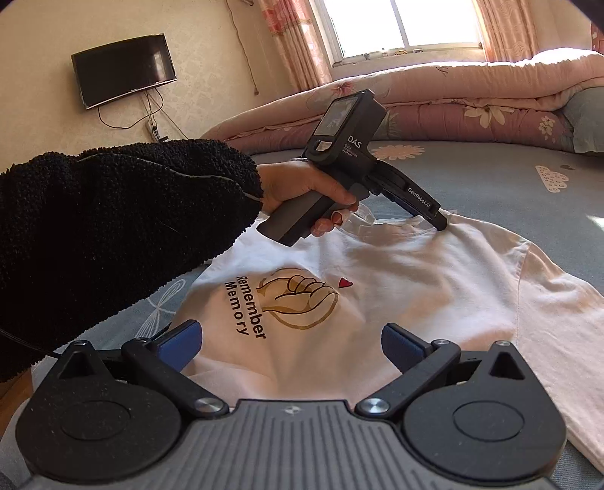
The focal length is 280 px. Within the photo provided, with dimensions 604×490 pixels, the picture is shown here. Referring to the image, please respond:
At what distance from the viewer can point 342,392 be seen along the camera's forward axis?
7.25 inches

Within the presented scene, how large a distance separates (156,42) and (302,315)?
2166 millimetres

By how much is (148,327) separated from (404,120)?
0.79m

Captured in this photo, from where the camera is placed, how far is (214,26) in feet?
5.86

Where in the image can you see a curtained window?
[400,26]

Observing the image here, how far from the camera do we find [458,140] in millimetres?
620

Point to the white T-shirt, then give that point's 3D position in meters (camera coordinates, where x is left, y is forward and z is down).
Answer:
[396,286], at (-0.101, 0.260, 0.026)

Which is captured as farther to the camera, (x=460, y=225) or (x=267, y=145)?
(x=267, y=145)

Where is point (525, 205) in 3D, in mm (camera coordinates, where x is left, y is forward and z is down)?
(-334, 294, -77)

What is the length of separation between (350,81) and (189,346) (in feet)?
2.98

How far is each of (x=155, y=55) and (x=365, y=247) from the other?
6.715 feet

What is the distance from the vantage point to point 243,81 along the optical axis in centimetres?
218.3

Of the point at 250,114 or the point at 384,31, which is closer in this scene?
the point at 250,114

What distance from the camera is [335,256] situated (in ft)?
1.10

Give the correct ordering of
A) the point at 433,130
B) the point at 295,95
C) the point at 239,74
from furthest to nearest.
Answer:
the point at 239,74 → the point at 295,95 → the point at 433,130

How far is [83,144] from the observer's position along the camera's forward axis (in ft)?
4.19

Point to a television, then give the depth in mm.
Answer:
(124, 69), 1262 mm

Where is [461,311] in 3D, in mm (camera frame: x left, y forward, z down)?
(-142, 203, 44)

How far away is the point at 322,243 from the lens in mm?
368

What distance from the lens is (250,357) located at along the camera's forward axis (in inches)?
8.52
